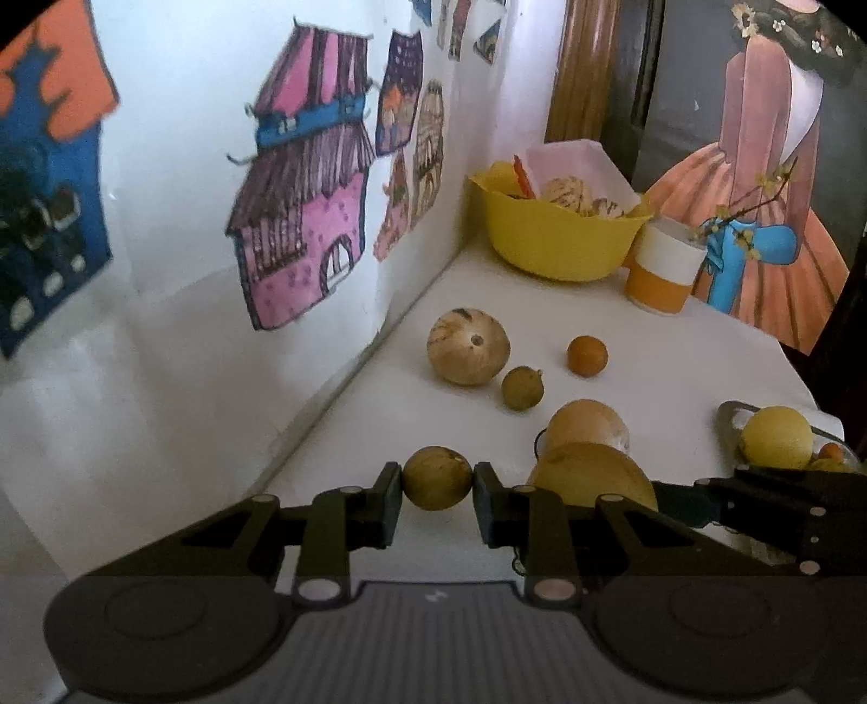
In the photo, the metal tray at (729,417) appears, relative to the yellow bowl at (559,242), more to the right.
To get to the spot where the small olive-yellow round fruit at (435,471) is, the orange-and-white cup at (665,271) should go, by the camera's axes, 25.5 centimetres left, 15.2 centimetres down and 24.3 centimetres back.
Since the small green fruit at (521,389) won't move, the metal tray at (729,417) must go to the left in the image to meet it.
